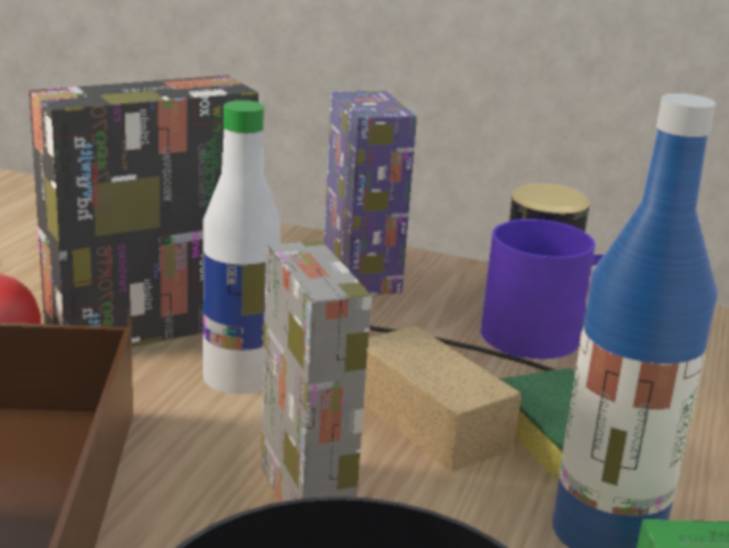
From where the camera sits, does the box @ (369, 186) lie nearer than the bottle @ (237, 256)?
1) No
2) Yes
Answer:
1
From where this photo was taken, how far away is the surface at (275, 448)?
1) 75.6 cm
2) 33.3 cm
3) 50.2 cm
Answer:
1
Depth estimate for the surface at (121, 377), please.
1) 78.7 cm
2) 247.3 cm
3) 438.4 cm
4) 139.5 cm
Answer:
1
For my depth test, please say which of the surface at (480, 399) and the surface at (296, 229) is the farther object.
1) the surface at (480, 399)
2) the surface at (296, 229)
Answer:
2
